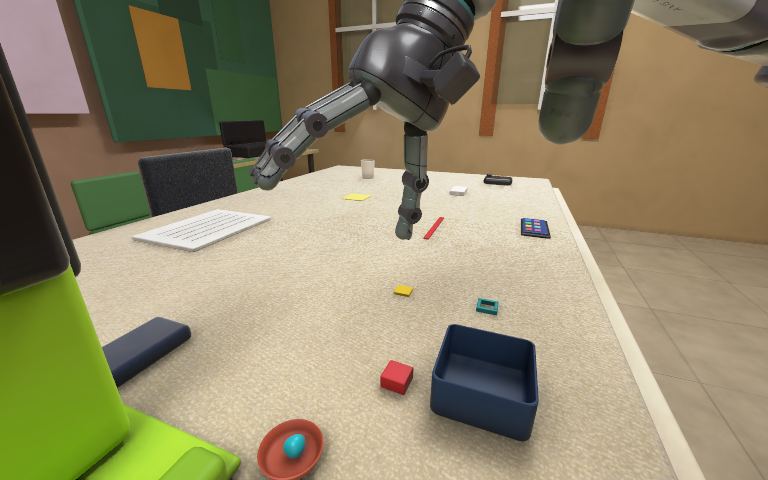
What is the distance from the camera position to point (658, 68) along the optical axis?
2.73m

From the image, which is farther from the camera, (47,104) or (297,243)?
(47,104)

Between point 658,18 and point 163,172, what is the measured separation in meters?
1.64

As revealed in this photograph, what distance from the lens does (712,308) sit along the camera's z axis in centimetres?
191.8

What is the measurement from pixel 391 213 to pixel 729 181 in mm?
3434

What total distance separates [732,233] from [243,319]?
411.2cm

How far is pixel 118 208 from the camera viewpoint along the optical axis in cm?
195.9

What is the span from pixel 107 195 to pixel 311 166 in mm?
1870

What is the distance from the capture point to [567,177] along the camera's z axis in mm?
3244

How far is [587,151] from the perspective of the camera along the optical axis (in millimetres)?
3111

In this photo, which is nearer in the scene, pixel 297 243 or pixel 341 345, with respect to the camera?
pixel 341 345

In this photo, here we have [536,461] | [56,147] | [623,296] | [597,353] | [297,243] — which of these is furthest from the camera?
[56,147]

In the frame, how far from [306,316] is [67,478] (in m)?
0.31

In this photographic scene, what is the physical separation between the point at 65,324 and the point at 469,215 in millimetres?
982

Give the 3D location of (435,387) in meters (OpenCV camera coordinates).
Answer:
(0.055, 0.156, 0.346)

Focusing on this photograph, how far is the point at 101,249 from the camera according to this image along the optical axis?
2.607ft

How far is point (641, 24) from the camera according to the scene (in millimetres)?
2681

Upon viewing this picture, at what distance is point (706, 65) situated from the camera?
2.62 m

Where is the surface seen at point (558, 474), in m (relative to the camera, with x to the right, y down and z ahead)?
(0.161, 0.216, 0.302)

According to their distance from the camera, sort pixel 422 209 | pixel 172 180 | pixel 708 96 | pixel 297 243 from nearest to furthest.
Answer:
pixel 297 243 → pixel 422 209 → pixel 172 180 → pixel 708 96

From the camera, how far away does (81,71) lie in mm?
2316

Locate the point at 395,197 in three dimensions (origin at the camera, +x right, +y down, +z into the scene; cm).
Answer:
(4.6, -16.9, 129.7)
